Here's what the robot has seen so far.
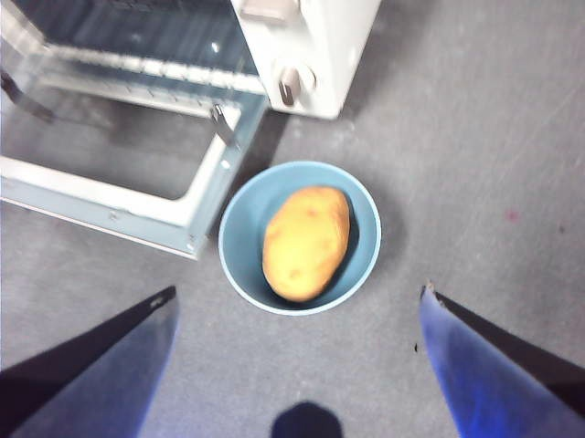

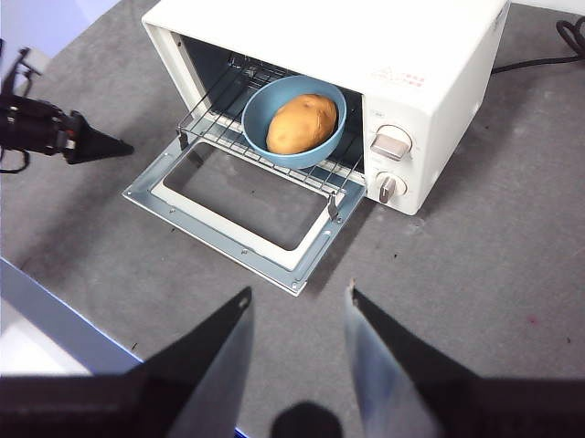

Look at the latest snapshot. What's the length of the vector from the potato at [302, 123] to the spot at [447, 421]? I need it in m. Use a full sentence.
The segment joining the potato at [302, 123] and the spot at [447, 421] has a length of 0.41 m.
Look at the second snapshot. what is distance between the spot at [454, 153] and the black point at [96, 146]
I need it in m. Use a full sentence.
The estimated distance from the black point at [96, 146] to the spot at [454, 153] is 0.49 m.
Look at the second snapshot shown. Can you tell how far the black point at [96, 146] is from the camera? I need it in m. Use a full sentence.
From where the picture was taken, the black point at [96, 146] is about 0.56 m away.
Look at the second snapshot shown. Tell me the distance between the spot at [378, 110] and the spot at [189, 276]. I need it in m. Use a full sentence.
From the spot at [378, 110] to the spot at [189, 276] it is 0.32 m.
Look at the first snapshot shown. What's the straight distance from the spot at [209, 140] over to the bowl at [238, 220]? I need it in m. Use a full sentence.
In the real scene, the spot at [209, 140] and the bowl at [238, 220] are separated by 0.13 m, point to point.
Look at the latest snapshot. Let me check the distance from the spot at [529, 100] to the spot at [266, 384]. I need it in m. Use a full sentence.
Measured point to point, the spot at [529, 100] and the spot at [266, 384] are 0.53 m apart.
